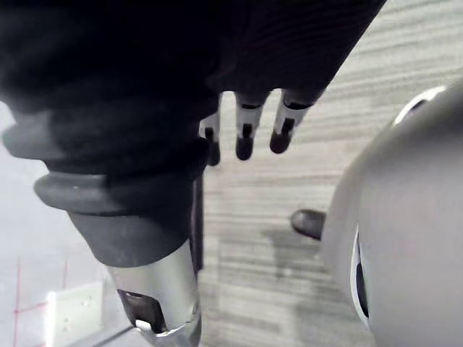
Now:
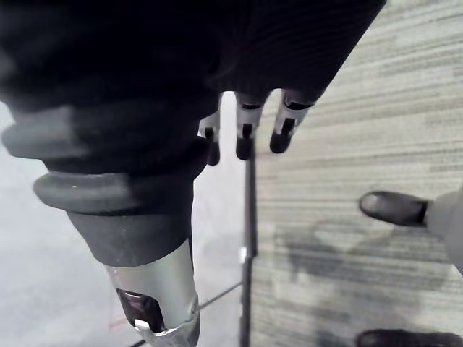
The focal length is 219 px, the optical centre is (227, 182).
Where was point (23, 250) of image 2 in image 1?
out of view
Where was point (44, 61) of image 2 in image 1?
on the gripper
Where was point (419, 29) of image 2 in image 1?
[344, 63]
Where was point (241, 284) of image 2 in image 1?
hidden
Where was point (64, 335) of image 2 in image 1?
out of view
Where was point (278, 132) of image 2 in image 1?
on the gripper
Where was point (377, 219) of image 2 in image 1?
[305, 235]
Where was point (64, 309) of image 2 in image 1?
out of view
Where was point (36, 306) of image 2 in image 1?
out of view
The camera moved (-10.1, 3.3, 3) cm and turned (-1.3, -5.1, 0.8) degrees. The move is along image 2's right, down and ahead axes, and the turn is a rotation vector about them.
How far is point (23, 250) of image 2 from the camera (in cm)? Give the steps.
Match in image 1: out of view, so can't triangulate
Depth by eye ≈ 20.6 cm
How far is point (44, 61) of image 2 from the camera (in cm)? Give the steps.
Match in image 1: it moves with the camera, so can't triangulate
Depth by eye ≈ 3.9 cm
